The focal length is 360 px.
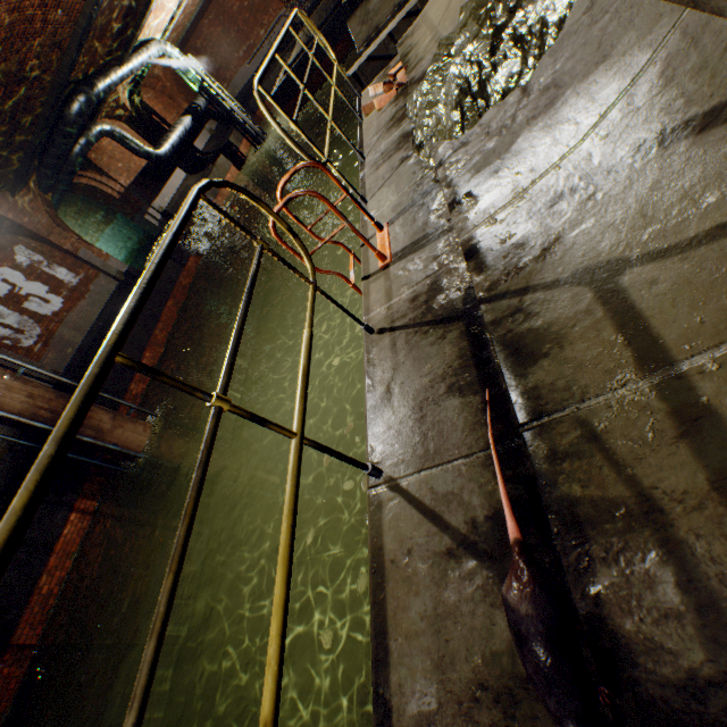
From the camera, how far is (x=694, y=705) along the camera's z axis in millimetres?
807

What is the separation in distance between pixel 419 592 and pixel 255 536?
1023cm

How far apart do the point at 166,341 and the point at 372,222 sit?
11.5 meters

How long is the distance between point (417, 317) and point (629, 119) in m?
1.30

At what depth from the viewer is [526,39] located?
2.29m

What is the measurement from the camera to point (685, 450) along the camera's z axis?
3.30 ft

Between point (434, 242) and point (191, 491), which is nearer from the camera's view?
point (191, 491)

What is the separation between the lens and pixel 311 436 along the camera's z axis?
1127cm

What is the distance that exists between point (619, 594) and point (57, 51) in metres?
13.7

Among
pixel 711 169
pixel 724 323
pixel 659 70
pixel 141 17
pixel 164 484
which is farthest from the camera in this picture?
pixel 141 17

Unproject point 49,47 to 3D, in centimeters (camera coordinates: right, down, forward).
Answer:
(-724, -729, 838)

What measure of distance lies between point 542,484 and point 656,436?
0.36 metres

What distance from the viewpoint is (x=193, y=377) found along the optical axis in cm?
1251

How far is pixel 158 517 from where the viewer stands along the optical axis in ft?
32.3

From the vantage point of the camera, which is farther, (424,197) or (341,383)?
(341,383)

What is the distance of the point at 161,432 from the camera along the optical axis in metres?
8.30

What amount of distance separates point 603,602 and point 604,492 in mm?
293

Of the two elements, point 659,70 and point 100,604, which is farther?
point 100,604

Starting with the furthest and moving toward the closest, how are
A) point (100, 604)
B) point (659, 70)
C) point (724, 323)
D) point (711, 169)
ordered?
point (100, 604) → point (659, 70) → point (711, 169) → point (724, 323)

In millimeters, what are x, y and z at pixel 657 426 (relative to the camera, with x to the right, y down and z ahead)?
(870, 187, 1077)

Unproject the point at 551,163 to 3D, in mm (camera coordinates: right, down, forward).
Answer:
(962, -1026, 1860)

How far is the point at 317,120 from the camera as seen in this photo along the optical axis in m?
16.8

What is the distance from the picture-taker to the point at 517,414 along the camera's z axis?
1.41 m
